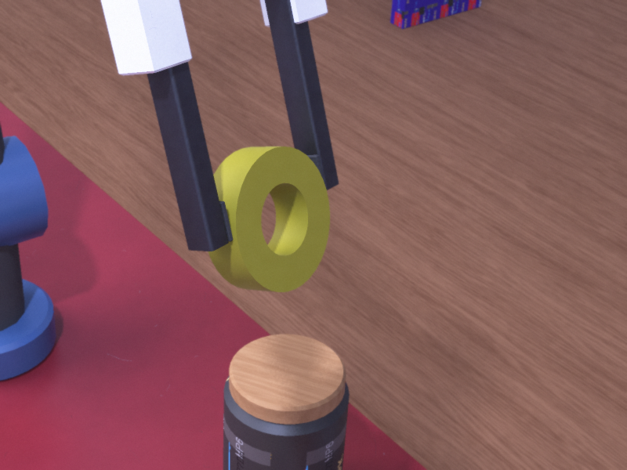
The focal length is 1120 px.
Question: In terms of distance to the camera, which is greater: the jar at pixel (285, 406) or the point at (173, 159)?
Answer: the jar at pixel (285, 406)

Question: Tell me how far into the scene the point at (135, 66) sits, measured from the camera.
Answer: roughly 432 mm

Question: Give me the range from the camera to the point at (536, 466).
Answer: roughly 1750 mm

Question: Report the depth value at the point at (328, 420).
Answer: roughly 725 mm

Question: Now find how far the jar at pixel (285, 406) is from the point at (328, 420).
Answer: roughly 34 mm

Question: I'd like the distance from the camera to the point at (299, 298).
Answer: roughly 2081 mm

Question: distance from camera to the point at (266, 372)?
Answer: roughly 734 mm

